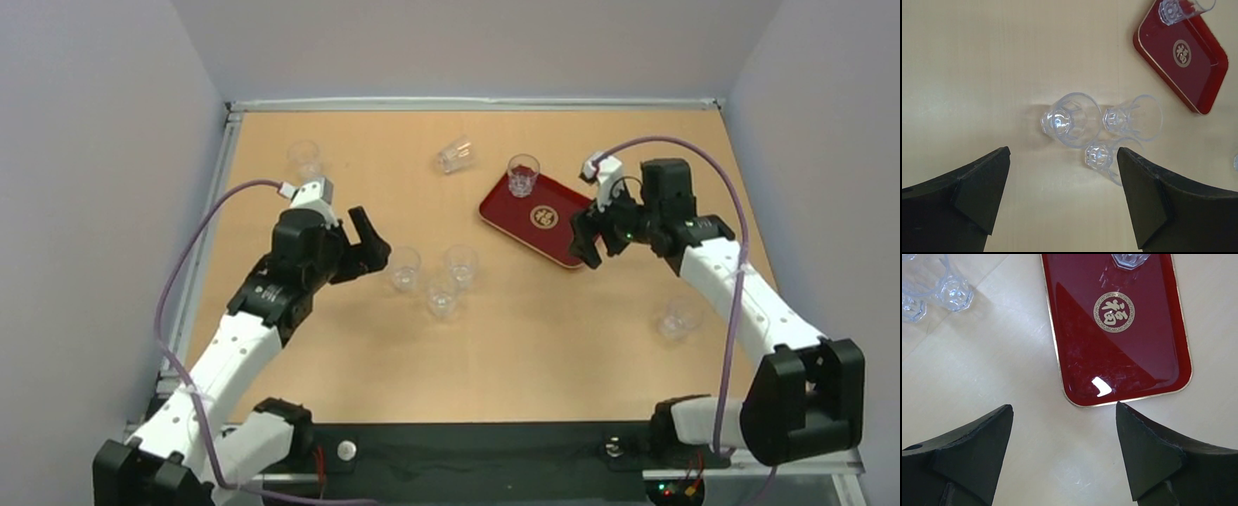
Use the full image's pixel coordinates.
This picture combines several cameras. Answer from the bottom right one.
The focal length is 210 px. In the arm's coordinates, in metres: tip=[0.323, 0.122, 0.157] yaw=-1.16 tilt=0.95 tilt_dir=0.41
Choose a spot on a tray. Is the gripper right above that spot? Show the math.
Tray: at (1138, 353)
Going straight down, the gripper lands at: (1067, 403)
Error right in the picture ≈ 0.096 m
Error up in the picture ≈ 0.064 m
Picture right, in the arm's axes = (cos(yaw), sin(yaw)) = (cos(-1.16), sin(-1.16)) = (0.399, -0.917)
Picture up, in the arm's axes = (-sin(yaw), cos(yaw)) = (0.917, 0.399)
Move = error right × picture right + error up × picture up = 0.096 × (0.399, -0.917) + 0.064 × (0.917, 0.399) = (0.097, -0.062) m
Target = tip + move = (0.323, 0.122) + (0.097, -0.062) = (0.420, 0.060) m
Length of the move = √(0.097² + (-0.062)²) = 0.115 m
Lined up (within 0.02 m)? 0.115 ≥ 0.02, so no
